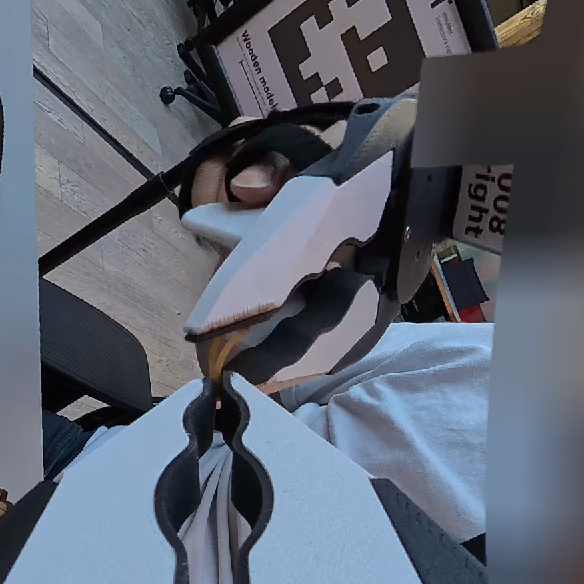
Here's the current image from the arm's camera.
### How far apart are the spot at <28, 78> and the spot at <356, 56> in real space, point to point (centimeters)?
I get 46.1 cm.

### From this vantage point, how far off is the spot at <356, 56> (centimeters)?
74.4 cm from the camera.

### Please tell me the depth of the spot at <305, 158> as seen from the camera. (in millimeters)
210 mm.

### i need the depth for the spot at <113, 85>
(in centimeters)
233.7 cm from the camera.

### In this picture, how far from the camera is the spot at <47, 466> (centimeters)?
The depth is 35.3 cm.

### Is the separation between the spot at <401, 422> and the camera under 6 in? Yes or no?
No

